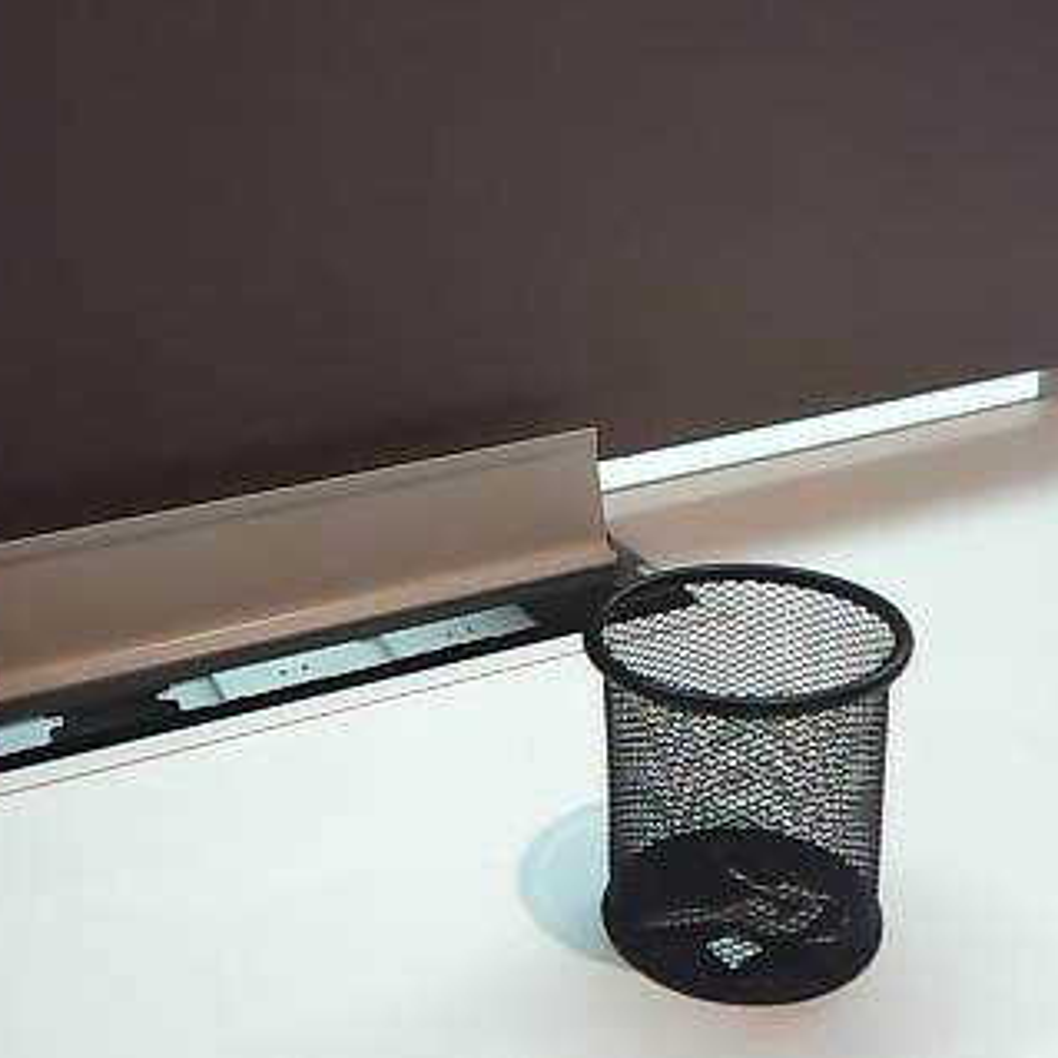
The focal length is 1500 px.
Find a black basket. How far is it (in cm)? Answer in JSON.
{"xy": [734, 661], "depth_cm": 46.5}
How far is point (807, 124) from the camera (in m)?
0.73
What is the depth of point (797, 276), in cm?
76.1
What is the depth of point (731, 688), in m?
0.47
